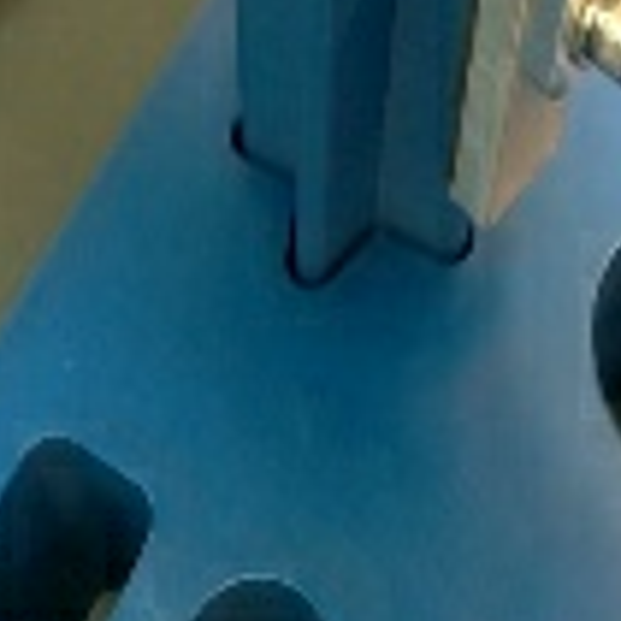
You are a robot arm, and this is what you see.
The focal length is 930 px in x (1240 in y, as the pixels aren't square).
the depth at the point at [26, 239]? No need to be exact.
=> 217 millimeters
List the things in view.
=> Blue surface with holes, blue upright block, part of a gripper, shiny brass-coloured part
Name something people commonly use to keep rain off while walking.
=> An umbrella
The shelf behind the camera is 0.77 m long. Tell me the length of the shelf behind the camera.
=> The shelf behind the camera is 0.77 m long.
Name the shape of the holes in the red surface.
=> The surface with the holes is blue, not red, and the visible holes have rounded edges or corners.
Need depth of the spot at [357, 482] from the camera. No need to be exact.
=> 137 millimeters
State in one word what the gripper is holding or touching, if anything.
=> Block
How far does the point at [32, 304] lie from the point of view of this shot? No need to be exact.
=> 151 millimeters
between the point at [464, 156] and the point at [345, 245] which is further from camera
=> the point at [345, 245]
